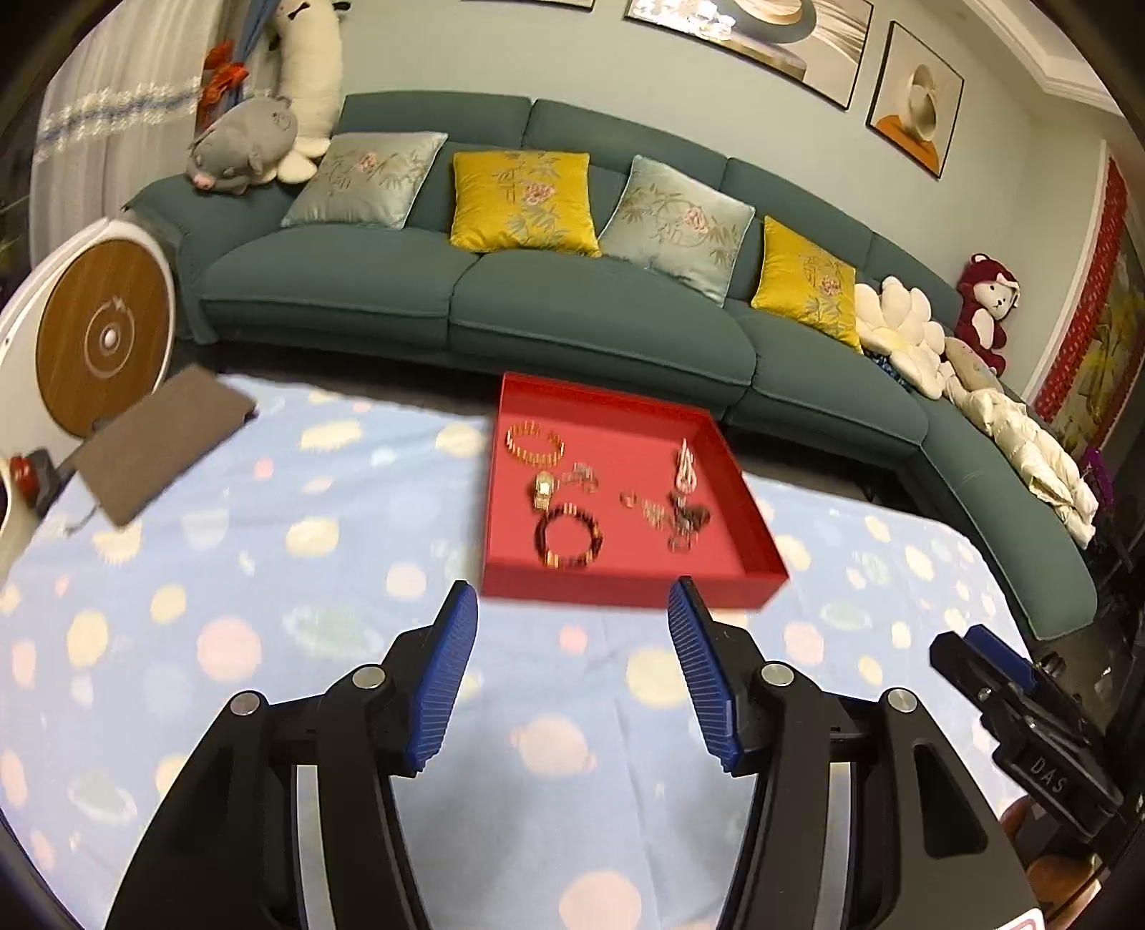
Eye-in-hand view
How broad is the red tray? 24.9 cm
